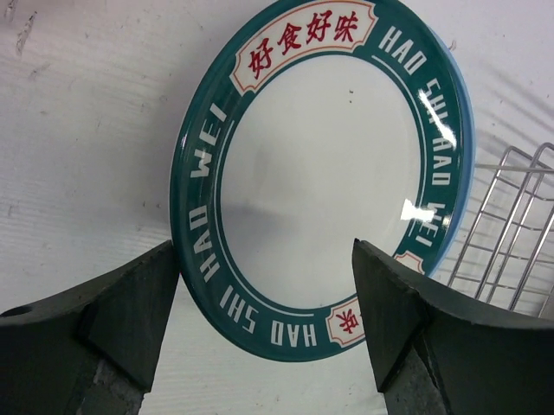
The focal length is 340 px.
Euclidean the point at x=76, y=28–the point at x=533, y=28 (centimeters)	35
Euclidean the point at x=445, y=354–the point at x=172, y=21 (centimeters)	19
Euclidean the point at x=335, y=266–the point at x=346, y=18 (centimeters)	15
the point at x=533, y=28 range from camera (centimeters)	29
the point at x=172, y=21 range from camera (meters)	0.17
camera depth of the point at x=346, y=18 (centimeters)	18
